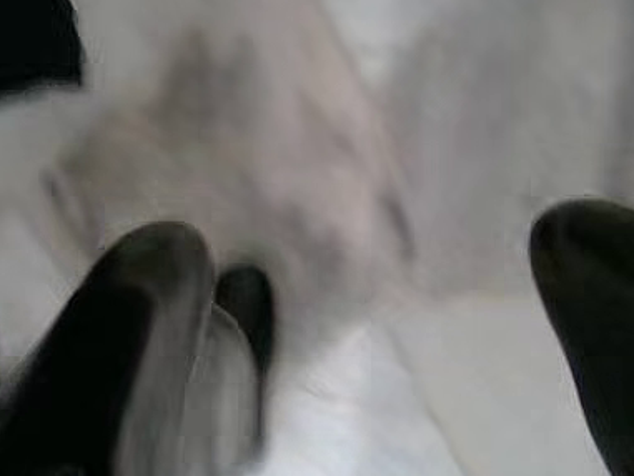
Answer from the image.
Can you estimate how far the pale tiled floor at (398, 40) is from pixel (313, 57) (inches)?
2.8

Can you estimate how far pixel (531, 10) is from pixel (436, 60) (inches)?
3.5

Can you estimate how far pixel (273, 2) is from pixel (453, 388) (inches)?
14.1

